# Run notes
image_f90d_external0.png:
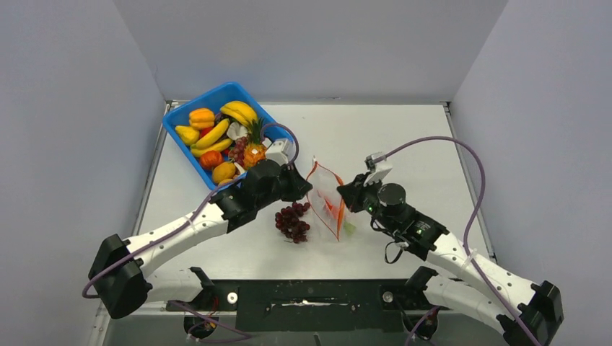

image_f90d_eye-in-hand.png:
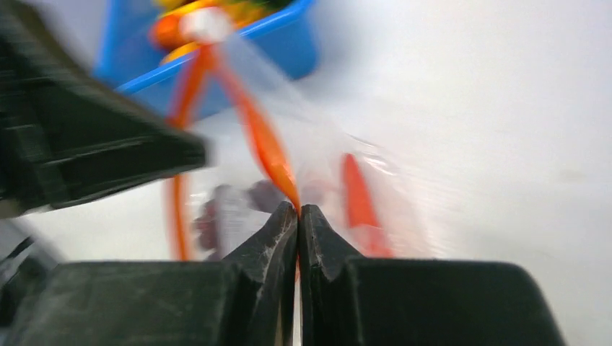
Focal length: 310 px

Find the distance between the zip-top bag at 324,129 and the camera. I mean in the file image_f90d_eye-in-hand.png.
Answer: 403 millimetres
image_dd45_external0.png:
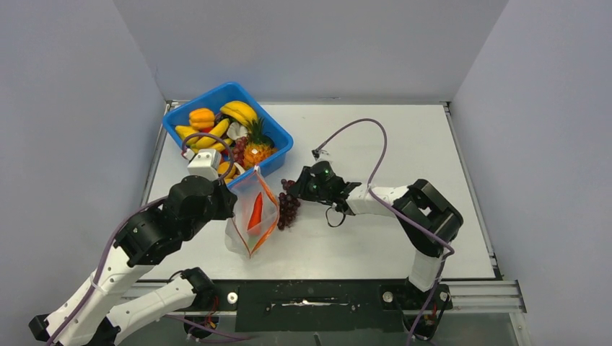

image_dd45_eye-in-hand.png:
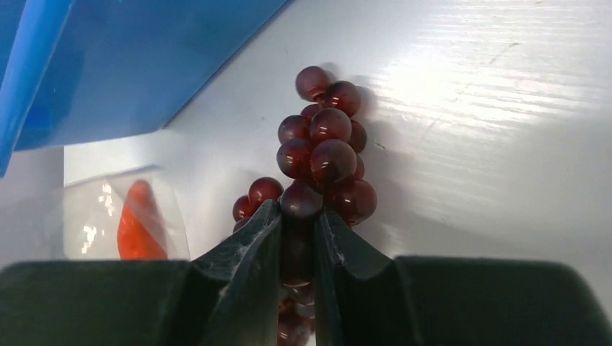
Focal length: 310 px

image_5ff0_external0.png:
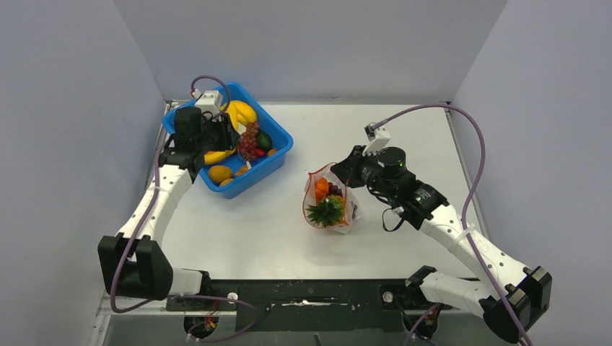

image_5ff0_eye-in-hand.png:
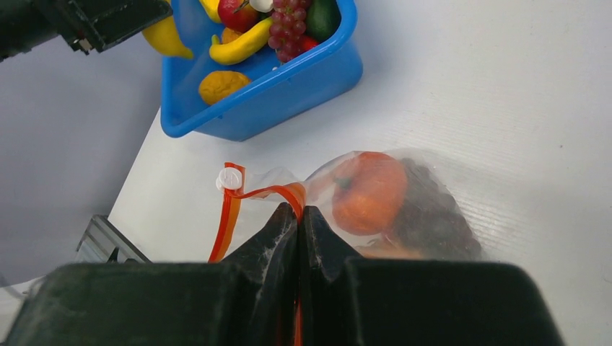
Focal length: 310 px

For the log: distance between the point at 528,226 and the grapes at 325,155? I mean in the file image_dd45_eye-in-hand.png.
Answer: 93 millimetres
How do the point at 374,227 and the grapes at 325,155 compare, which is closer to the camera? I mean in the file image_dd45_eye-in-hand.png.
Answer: the grapes at 325,155
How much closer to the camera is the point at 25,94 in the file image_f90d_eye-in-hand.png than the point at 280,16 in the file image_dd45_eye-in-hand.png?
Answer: 64 millimetres
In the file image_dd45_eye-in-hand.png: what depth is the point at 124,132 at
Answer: 253 millimetres
